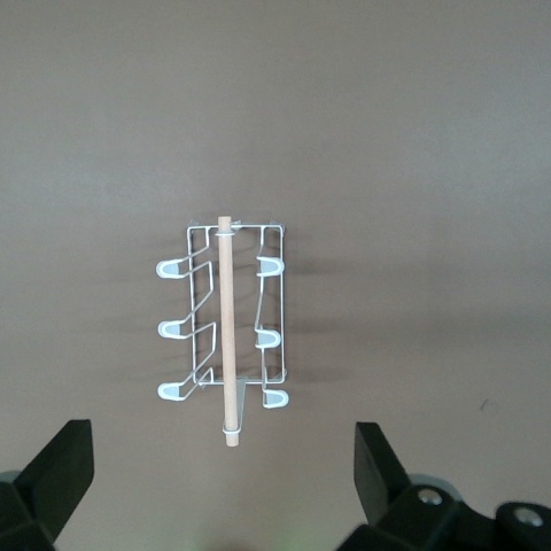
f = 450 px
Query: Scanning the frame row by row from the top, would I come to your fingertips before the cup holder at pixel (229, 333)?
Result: No.
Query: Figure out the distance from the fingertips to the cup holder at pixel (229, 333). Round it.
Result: The cup holder at pixel (229, 333) sits 0.30 meters from the gripper's fingertips.
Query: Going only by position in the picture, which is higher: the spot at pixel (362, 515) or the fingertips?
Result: The fingertips are higher in the picture.
